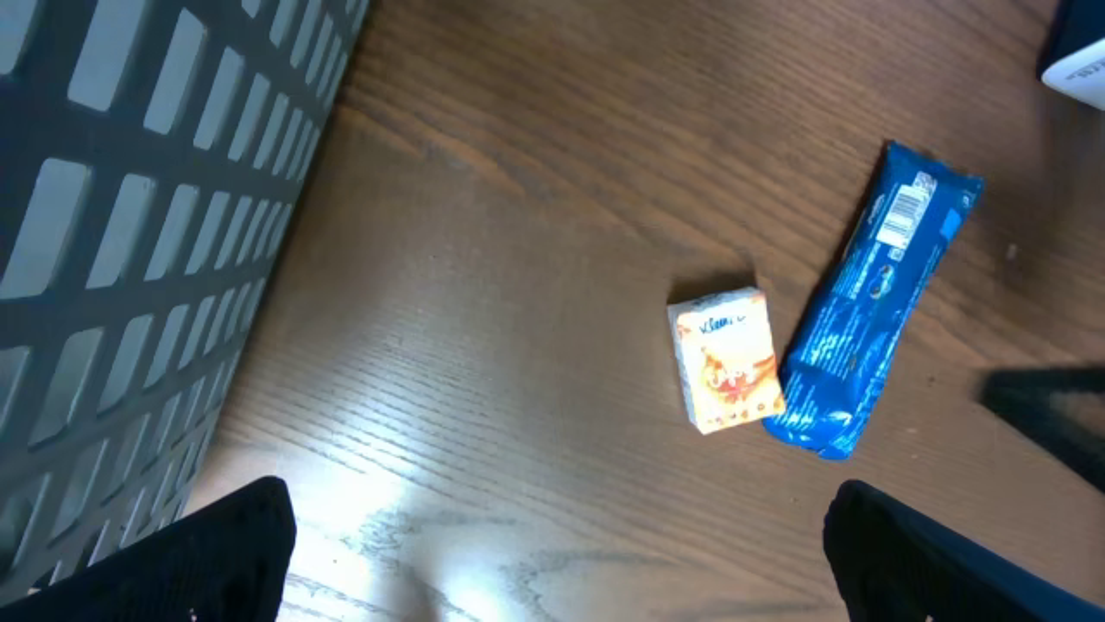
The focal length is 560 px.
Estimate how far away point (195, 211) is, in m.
0.15
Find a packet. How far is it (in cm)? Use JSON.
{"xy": [719, 322], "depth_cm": 31.2}
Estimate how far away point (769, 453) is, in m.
0.36
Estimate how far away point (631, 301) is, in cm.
33.5
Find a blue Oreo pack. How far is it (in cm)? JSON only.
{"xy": [922, 197], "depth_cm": 31.9}
